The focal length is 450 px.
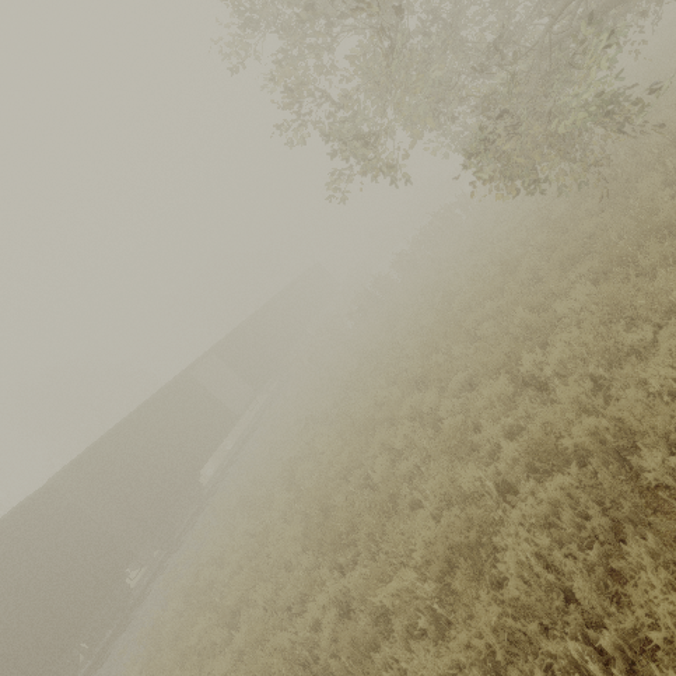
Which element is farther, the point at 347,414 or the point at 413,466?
the point at 347,414

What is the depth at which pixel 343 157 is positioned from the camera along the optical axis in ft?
32.2

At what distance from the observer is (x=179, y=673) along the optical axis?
886cm

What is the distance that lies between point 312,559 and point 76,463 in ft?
36.5

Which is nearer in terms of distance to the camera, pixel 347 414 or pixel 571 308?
pixel 571 308

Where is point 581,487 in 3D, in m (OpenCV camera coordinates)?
(2.68, 1.65, 4.95)

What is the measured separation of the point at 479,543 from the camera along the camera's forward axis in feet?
18.7

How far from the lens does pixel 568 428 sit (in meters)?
5.14

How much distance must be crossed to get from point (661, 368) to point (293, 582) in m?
6.62

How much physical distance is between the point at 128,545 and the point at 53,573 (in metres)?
3.36

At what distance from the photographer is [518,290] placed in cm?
953

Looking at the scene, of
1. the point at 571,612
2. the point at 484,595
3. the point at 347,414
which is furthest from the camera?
the point at 347,414

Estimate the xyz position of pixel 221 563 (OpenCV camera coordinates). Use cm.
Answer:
(-315, 611, 1228)

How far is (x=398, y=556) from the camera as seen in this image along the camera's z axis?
237 inches

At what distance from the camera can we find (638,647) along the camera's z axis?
3.51 m

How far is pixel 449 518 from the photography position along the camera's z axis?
5.81 metres

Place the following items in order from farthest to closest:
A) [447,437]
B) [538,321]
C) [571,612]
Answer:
[538,321]
[447,437]
[571,612]

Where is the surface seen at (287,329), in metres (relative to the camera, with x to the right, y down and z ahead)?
(-3.78, -0.63, 33.61)

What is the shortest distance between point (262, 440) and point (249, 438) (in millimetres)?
2792

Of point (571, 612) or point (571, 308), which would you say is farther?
point (571, 308)

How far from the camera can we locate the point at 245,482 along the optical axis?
17.8m
